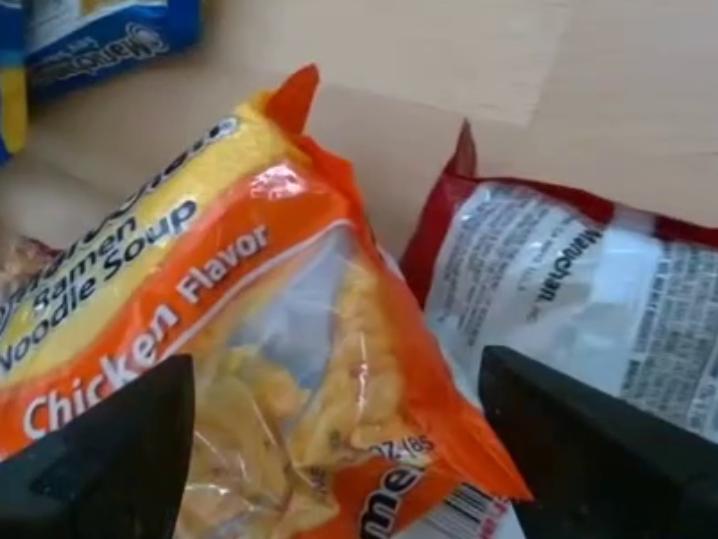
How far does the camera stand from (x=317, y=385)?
10.7 cm

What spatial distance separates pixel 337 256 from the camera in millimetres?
115

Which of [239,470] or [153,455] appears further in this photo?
[239,470]

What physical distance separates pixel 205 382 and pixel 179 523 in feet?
0.09

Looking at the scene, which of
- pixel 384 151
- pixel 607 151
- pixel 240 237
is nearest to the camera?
pixel 240 237

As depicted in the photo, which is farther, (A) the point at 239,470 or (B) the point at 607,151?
(B) the point at 607,151

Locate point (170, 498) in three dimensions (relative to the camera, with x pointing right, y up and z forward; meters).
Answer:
(-0.028, -0.035, 0.084)

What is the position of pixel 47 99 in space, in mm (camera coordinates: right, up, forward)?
(-137, 75, 240)

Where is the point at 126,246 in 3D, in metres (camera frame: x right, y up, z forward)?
(-0.056, 0.006, 0.133)

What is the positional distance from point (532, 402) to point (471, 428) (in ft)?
0.04

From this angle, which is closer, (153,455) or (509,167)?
(153,455)

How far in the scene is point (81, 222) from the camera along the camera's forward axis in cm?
22.5

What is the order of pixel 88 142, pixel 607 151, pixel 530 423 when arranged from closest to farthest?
1. pixel 530 423
2. pixel 607 151
3. pixel 88 142

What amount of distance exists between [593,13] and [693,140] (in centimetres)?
4.2

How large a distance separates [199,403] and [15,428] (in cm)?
5.1

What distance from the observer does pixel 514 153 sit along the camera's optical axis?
6.46 inches

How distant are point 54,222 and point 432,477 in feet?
0.65

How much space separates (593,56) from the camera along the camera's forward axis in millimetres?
160

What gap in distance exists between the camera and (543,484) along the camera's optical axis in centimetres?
8.8

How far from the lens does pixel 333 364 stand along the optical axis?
0.352 ft

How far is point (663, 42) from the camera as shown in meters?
0.15

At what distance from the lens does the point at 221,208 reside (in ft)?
0.40
